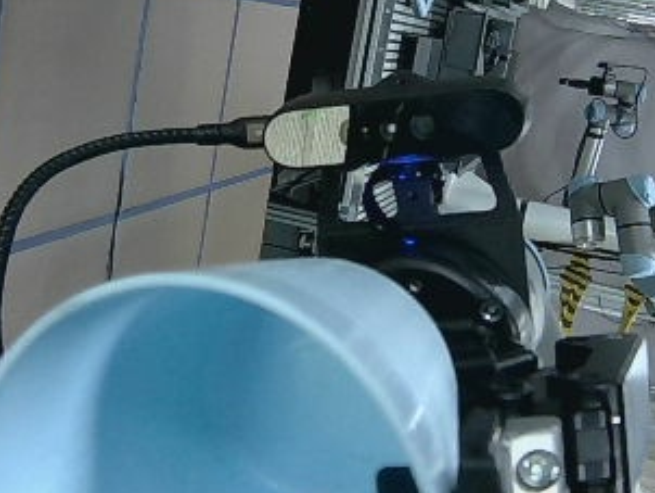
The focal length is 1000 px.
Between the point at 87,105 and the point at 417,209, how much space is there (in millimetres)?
637

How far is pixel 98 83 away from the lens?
90.8cm

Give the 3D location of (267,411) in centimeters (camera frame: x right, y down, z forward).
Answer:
(-1.3, 3.7, 23.2)

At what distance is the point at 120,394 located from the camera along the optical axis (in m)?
0.198

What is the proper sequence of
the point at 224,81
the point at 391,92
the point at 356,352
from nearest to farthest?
the point at 356,352
the point at 391,92
the point at 224,81

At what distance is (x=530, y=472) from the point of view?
229 mm

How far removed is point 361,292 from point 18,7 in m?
0.661

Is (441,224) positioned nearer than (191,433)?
No

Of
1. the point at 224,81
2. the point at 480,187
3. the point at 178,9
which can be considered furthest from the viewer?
the point at 224,81

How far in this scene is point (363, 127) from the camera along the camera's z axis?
12.67 inches

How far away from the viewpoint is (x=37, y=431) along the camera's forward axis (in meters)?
0.177

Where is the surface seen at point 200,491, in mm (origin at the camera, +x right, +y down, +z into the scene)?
(-26, 51, 215)

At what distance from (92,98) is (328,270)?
0.756m

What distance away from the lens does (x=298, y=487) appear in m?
0.230

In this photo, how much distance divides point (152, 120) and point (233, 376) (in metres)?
0.841

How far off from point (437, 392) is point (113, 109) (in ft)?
2.683

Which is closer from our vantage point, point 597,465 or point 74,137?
point 597,465

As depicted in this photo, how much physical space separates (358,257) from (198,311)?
12.6 centimetres

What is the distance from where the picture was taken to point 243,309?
21.4cm

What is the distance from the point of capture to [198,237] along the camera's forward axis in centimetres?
122.8

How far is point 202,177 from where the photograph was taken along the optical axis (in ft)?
3.934

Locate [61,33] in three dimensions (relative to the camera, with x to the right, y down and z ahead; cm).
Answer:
(-22.1, -17.7, 83.3)

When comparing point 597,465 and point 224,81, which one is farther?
point 224,81
